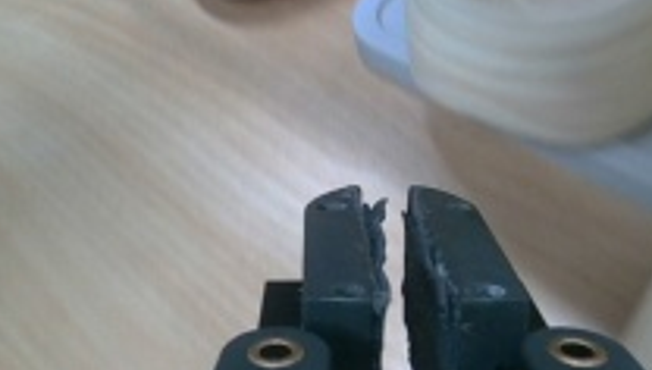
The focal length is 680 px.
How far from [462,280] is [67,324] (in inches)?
7.01

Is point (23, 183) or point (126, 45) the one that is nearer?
point (23, 183)

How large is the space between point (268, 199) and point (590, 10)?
118 millimetres

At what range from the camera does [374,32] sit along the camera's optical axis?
251 mm

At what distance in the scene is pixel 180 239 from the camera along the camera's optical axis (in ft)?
0.76

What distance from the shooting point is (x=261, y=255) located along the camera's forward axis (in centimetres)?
22.0

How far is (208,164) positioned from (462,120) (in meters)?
0.09

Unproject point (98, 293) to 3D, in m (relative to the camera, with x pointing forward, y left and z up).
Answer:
(0.226, 0.076, -0.036)

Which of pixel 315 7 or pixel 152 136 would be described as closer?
pixel 152 136

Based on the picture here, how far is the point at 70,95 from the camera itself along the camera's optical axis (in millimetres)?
286

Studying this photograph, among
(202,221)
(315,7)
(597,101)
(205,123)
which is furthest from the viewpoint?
(315,7)

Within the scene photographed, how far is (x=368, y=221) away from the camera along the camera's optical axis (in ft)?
0.34

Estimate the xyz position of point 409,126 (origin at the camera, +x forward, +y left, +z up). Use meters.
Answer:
(0.237, -0.029, 0.020)

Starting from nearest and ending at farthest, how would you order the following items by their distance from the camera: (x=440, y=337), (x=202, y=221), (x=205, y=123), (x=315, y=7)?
(x=440, y=337) → (x=202, y=221) → (x=205, y=123) → (x=315, y=7)

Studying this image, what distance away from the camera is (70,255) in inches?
9.38

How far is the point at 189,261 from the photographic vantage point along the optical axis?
22.5cm

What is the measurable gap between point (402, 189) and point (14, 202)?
148 millimetres

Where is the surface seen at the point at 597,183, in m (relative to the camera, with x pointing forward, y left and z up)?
(0.208, -0.083, 0.000)

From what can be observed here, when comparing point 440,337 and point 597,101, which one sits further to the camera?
point 597,101

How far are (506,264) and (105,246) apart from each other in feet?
0.60

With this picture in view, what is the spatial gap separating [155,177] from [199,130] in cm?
2.5

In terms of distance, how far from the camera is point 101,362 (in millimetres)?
211

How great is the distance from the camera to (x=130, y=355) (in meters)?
0.21
